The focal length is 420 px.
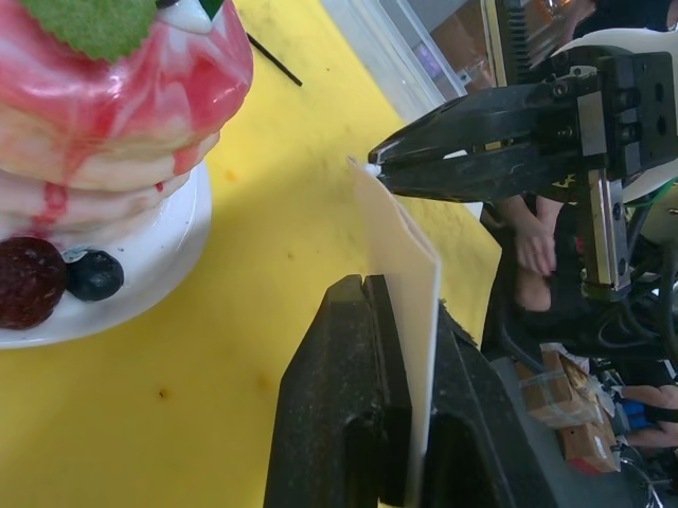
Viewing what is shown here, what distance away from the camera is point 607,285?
0.464ft

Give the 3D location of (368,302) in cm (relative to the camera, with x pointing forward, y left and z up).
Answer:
(7.0, -0.5, -0.8)

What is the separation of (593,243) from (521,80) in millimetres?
62

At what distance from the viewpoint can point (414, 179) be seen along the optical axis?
116mm

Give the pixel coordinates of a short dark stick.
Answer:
(273, 58)

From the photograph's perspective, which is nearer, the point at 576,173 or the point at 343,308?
the point at 343,308

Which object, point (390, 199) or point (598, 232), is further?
point (598, 232)

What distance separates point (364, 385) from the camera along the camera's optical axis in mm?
54

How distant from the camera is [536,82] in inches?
5.77

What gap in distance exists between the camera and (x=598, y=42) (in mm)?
139

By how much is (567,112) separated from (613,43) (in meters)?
0.03

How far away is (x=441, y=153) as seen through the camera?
116mm

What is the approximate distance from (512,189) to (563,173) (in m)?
0.02

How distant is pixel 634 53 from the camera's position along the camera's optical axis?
5.09 inches

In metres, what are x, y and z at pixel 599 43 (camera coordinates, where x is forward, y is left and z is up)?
(0.139, -0.088, 0.071)

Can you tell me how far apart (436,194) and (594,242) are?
0.07 meters

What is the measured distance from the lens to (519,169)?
0.12 m

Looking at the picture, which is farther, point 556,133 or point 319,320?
point 556,133
